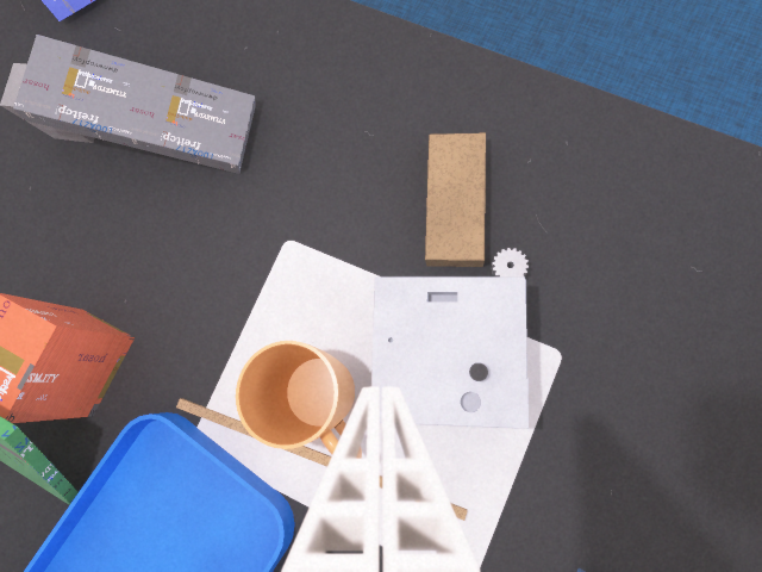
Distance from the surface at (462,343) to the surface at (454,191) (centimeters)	14.2
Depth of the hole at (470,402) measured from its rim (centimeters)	0.8
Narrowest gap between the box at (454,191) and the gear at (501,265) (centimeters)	0.7
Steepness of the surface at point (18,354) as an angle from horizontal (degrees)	0
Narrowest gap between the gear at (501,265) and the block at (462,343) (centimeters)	0.4
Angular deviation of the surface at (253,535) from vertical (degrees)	90
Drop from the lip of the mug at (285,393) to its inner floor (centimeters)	9.2
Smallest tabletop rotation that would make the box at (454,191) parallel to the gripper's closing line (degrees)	87
